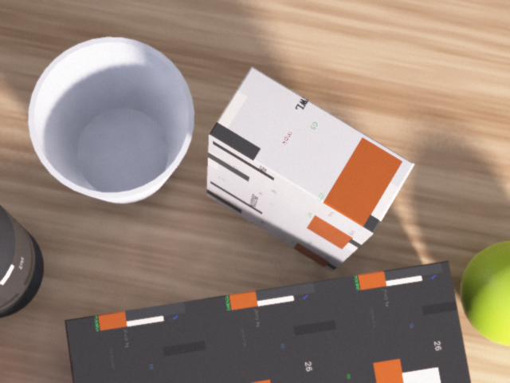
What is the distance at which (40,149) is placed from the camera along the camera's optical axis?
632mm

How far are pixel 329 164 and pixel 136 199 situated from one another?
0.182 meters

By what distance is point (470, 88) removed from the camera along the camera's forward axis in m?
0.752

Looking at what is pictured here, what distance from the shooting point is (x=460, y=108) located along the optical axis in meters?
0.749

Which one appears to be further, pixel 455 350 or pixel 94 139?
pixel 94 139

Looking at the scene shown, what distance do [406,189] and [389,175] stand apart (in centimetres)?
18.3

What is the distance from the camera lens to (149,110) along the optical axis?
72.6 cm

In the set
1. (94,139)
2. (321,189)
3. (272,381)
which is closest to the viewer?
(321,189)

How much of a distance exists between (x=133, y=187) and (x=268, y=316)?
0.422 feet

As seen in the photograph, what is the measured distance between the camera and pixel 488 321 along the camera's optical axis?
68.3 cm

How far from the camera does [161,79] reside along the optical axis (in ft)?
2.190

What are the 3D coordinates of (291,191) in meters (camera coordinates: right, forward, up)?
(0.017, 0.574, 0.000)

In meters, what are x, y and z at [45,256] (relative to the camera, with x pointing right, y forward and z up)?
(-0.126, 0.721, -0.039)

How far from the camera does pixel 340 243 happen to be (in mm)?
625

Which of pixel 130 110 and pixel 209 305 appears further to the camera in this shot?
pixel 130 110

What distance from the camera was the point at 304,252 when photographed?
71.8 cm

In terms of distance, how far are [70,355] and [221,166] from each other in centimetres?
13.6
